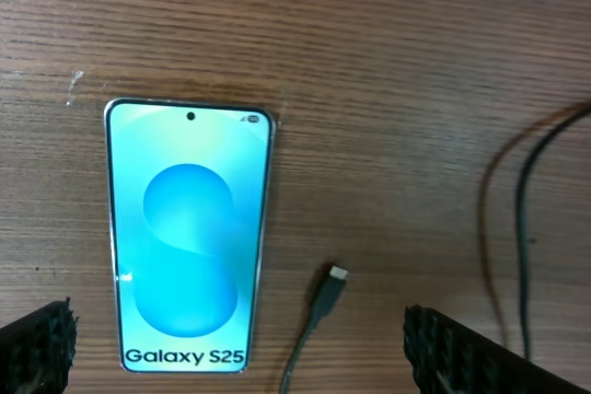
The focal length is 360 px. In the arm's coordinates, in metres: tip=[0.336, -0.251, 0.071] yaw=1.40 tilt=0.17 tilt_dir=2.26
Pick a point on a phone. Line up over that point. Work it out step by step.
Phone: at (188, 148)
Going straight down, the gripper lands at: (227, 220)
Error right in the image ~ -0.016 m
Error up in the image ~ 0.034 m
Image right, in the arm's axes = (cos(yaw), sin(yaw)) = (cos(1.40), sin(1.40)) = (0.170, 0.985)
Image up, in the arm's axes = (-sin(yaw), cos(yaw)) = (-0.985, 0.170)
Move = error right * image right + error up * image up = -0.016 * (0.170, 0.985) + 0.034 * (-0.985, 0.170) = (-0.036, -0.010) m
Goal = tip + move = (0.336, -0.251) + (-0.036, -0.010) = (0.300, -0.261) m
Length of the move = sqrt((-0.036)**2 + (-0.010)**2) = 0.037 m
Lined up before moving (within 0.02 m)? 0.037 >= 0.02, so no
